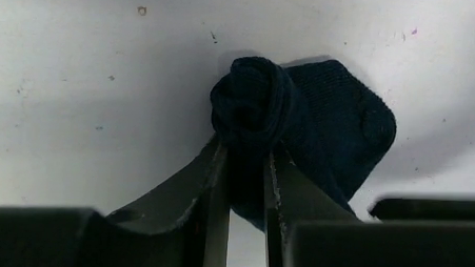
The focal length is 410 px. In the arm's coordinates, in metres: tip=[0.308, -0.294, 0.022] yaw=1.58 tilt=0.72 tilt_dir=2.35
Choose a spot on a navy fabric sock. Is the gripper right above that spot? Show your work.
Navy fabric sock: pixel (336, 128)
Spot straight below the gripper: (234, 127)
Error right in the picture ≈ 0.037 m
Error up in the picture ≈ -0.002 m
Picture right, in the arm's axes = (cos(yaw), sin(yaw)) = (cos(1.58), sin(1.58)) = (-0.009, 1.000)
Picture up, in the arm's axes = (-sin(yaw), cos(yaw)) = (-1.000, -0.009)
Move = error right * picture right + error up * picture up = 0.037 * (-0.009, 1.000) + (-0.002) * (-1.000, -0.009) = (0.002, 0.037) m
Target = tip + move = (0.308, -0.294) + (0.002, 0.037) = (0.310, -0.257) m
Distance to move = sqrt(0.002^2 + 0.037^2) = 0.037 m
Lined up (within 0.02 m)? 0.037 >= 0.02, so no
